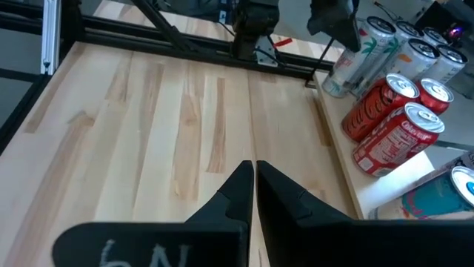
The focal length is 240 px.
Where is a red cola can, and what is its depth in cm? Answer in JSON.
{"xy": [409, 130], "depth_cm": 32.3}
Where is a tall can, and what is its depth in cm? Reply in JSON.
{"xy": [452, 62], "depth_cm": 39.7}
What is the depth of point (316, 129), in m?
0.51
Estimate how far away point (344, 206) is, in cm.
41.1
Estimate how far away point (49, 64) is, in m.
0.43
